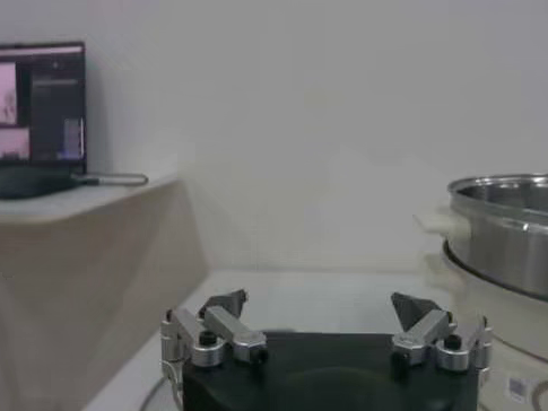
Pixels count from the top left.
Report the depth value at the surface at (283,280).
Approx. 73 cm
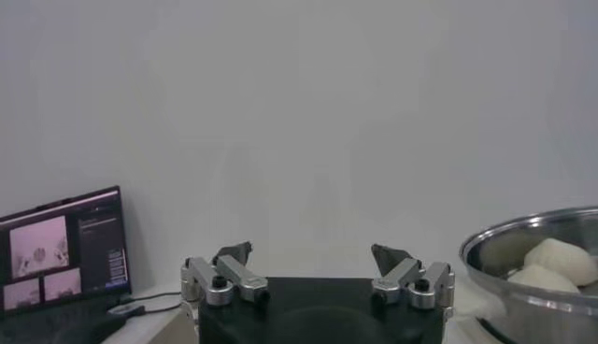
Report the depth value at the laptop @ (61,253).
Approx. 71 cm
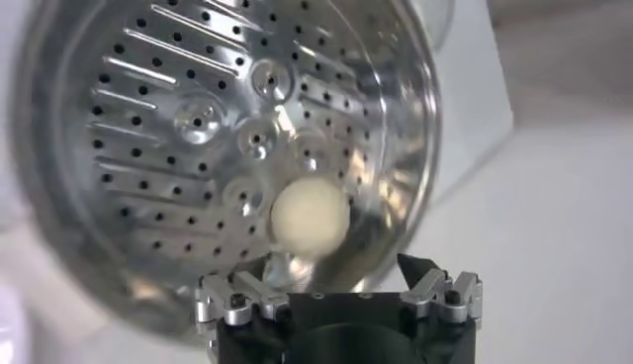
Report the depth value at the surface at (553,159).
Approx. 58 cm
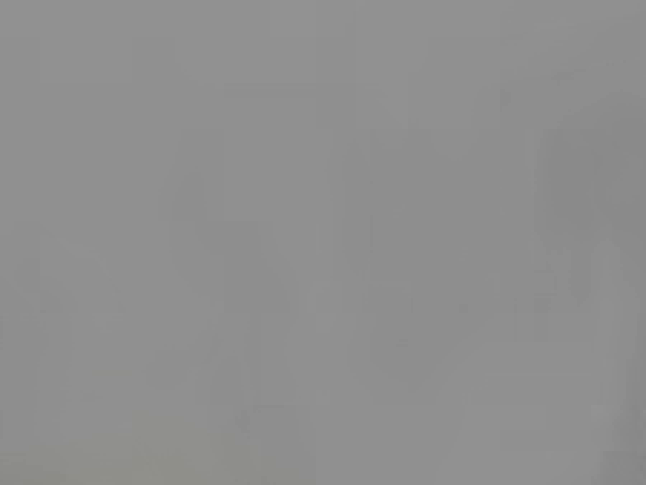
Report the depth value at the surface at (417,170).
Approx. 68 cm
